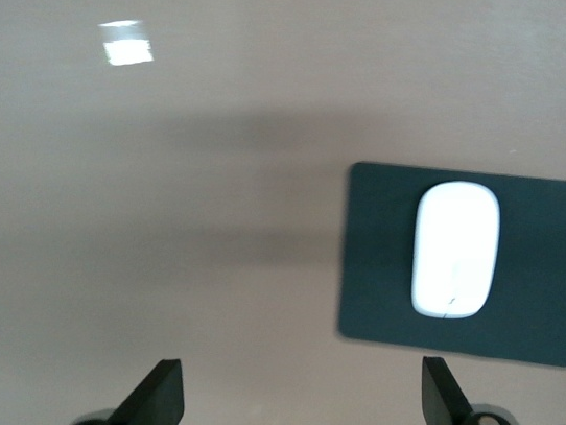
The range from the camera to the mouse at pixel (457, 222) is 29 cm.
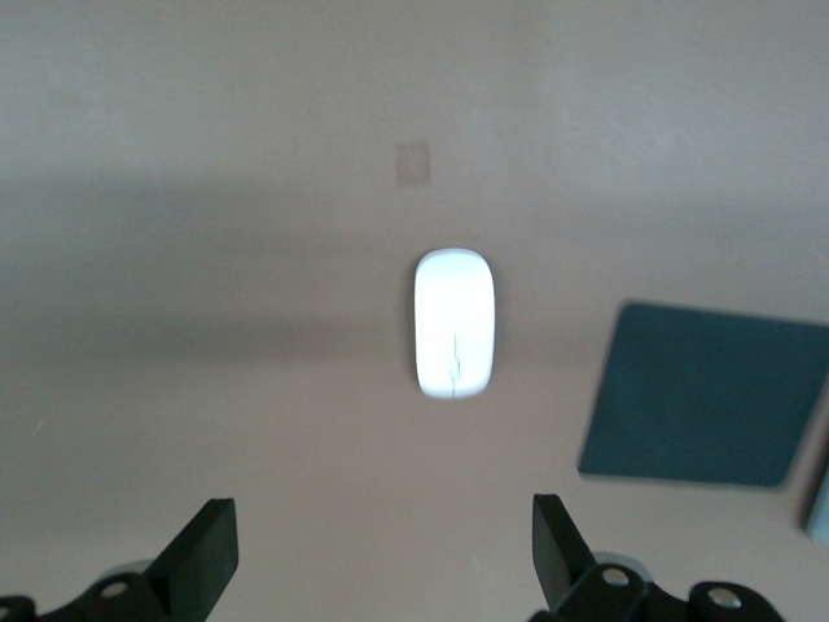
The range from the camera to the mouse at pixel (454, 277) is 36 cm.
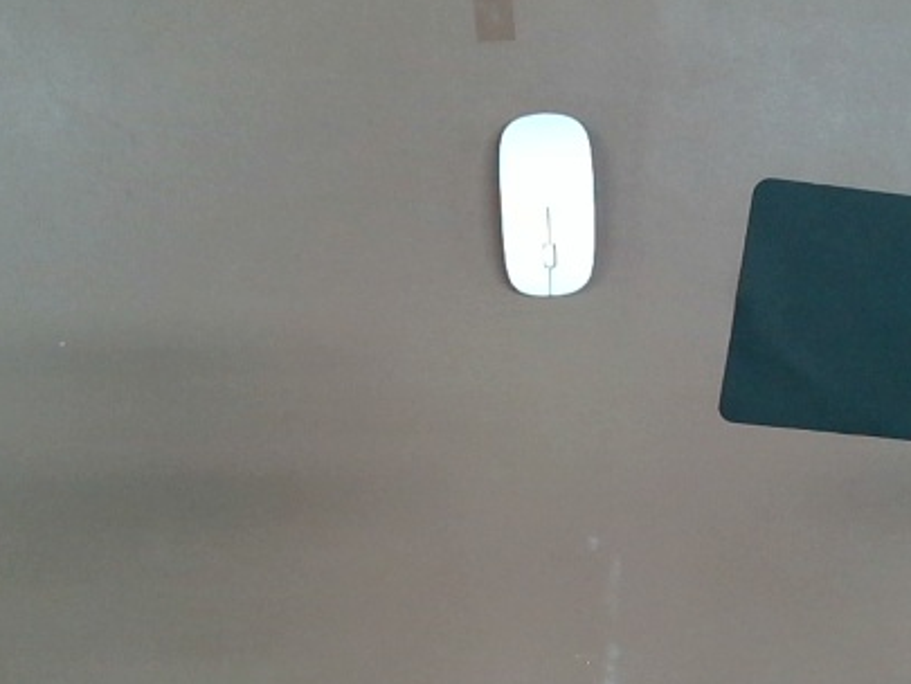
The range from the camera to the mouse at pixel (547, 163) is 54 cm.
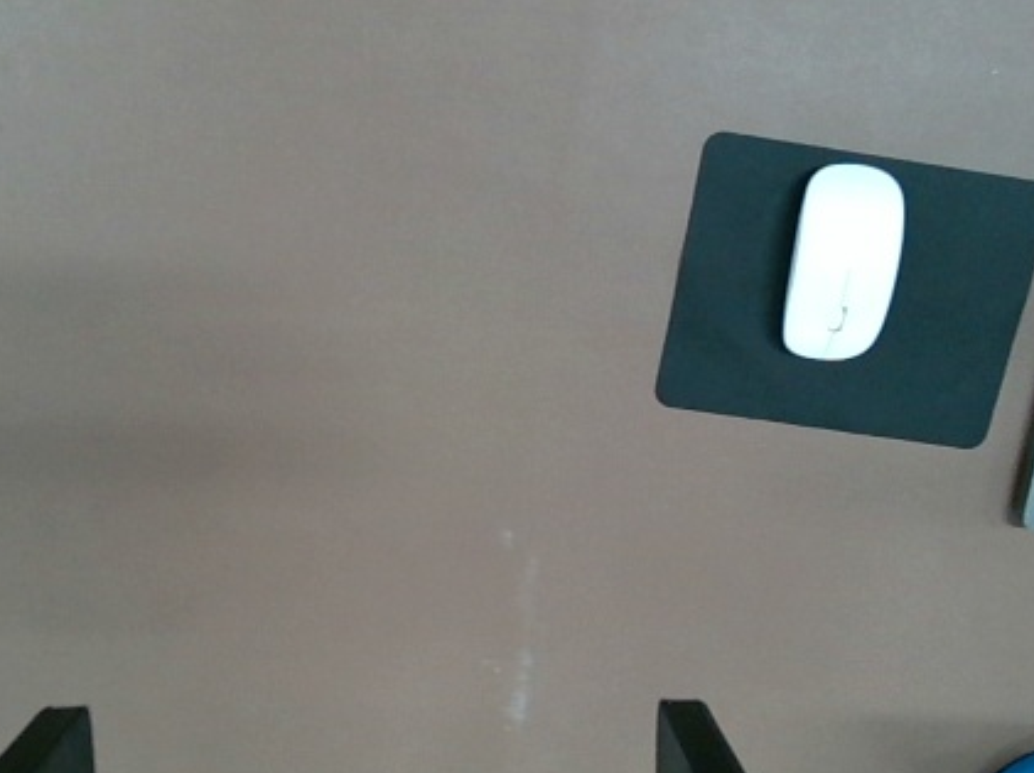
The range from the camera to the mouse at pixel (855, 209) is 52 cm.
